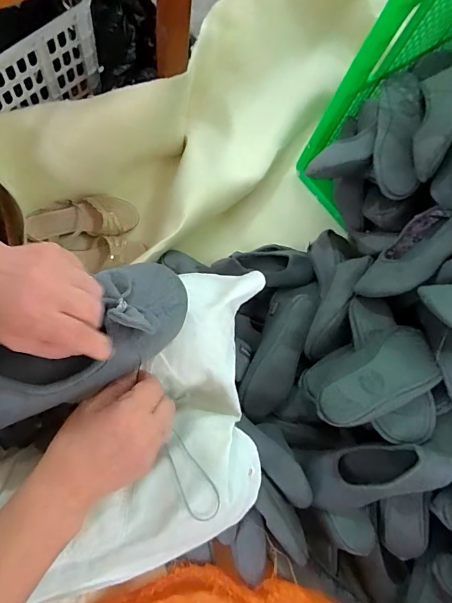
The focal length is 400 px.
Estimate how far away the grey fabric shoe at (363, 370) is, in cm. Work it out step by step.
Opposite edges: (315, 407), (432, 352)
Actual span across the view ≈ 20.6 cm
Span in pixels = √((432 − 315)² + (407 − 352)²) = 129 px
Depth = focal length × actual span ÷ span in pixels = 400 × 20.6 ÷ 129 = 63.9 cm
